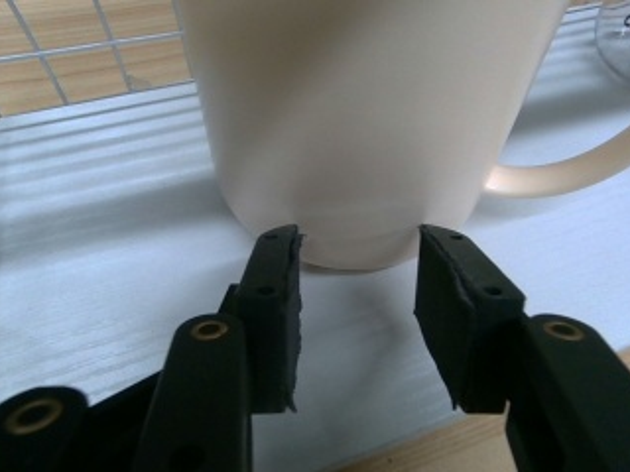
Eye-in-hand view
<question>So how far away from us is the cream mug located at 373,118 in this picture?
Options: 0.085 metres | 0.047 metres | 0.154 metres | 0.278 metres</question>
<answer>0.085 metres</answer>
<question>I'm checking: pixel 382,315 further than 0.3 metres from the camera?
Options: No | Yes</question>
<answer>No</answer>
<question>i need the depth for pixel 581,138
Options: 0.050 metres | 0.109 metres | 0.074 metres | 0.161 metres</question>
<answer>0.161 metres</answer>
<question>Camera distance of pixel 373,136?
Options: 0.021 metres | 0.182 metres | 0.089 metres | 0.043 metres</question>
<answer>0.089 metres</answer>
